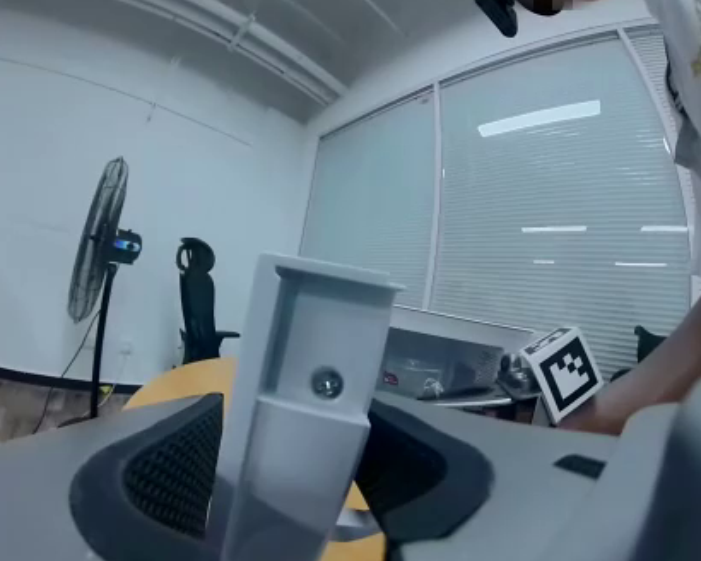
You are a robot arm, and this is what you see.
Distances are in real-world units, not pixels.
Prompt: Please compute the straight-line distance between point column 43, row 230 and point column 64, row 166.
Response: 16.9in

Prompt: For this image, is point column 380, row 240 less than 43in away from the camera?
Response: no

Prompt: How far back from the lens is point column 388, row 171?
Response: 60.6in

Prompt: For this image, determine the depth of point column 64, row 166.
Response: 34.4in

